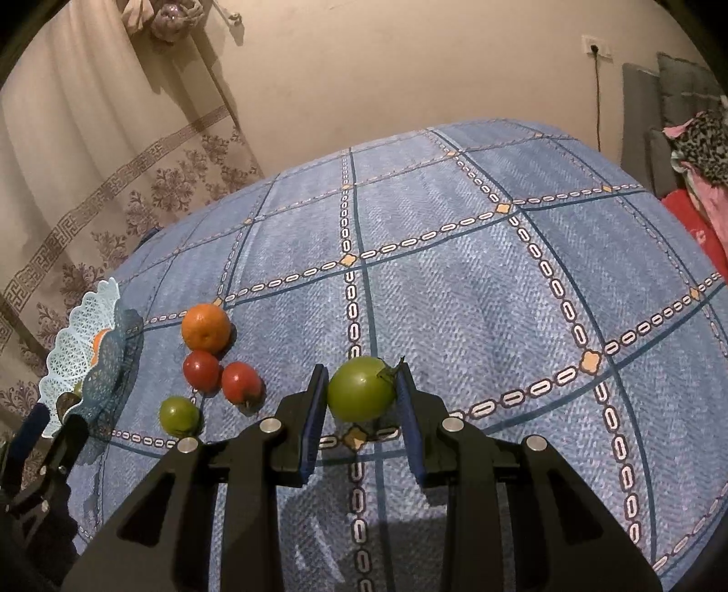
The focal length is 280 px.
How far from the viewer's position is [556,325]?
125 millimetres

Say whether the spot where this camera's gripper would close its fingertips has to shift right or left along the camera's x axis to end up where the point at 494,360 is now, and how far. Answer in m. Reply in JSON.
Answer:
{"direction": "right", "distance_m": 0.066}

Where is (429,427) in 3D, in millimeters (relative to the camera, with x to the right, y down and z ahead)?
(20, 38, 76)

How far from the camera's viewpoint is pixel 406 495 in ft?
0.34

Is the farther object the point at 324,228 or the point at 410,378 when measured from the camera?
the point at 324,228

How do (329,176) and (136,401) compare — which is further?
(329,176)

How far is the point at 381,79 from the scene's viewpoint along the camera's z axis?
753mm

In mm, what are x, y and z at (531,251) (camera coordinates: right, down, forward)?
(111, -32, 158)

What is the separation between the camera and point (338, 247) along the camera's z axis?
0.737 ft

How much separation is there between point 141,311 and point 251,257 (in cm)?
17.1

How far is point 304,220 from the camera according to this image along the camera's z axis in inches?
10.68

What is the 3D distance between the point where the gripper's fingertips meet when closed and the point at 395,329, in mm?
42

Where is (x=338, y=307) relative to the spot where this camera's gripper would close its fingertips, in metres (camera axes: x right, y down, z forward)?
(-0.016, -0.031, 0.056)

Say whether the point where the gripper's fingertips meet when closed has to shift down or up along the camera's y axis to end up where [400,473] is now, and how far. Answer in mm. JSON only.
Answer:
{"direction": "down", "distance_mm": 43}

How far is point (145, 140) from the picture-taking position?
1.528 ft

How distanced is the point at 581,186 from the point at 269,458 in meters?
0.29

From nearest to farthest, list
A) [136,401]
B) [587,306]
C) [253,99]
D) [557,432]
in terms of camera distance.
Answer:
1. [557,432]
2. [587,306]
3. [136,401]
4. [253,99]

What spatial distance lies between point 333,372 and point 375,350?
0.03 meters

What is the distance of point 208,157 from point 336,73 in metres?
0.56

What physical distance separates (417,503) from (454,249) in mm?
156

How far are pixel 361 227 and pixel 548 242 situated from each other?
0.15 meters

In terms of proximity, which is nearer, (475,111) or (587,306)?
(587,306)

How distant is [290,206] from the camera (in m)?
0.31

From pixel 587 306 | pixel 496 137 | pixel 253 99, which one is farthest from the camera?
pixel 253 99

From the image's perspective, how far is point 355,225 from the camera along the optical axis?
23.7cm

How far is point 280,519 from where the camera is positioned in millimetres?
106

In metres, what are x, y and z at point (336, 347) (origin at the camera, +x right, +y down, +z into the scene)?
(-0.015, 0.028, 0.166)
